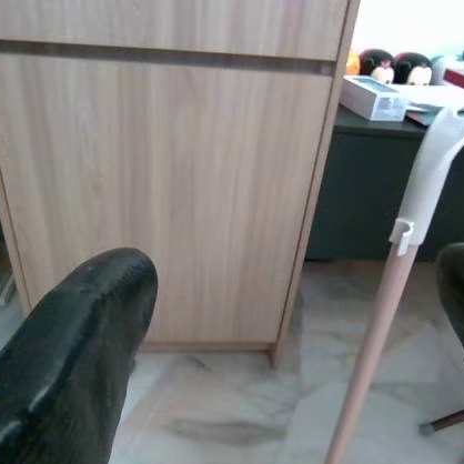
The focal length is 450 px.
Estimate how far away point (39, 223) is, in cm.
82.8
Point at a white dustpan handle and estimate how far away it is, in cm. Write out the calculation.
Location: (450, 132)
Edge pixels: (394, 243), (463, 114)
Apparent span = √((463 - 394)² + (243 - 114)²) = 146 px
Physical span ≈ 10.3 cm
Distance = focal length · physical span / apparent span = 450 · 10.3 / 146 = 31.7 cm
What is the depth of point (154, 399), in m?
1.000
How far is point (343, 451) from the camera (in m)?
0.519
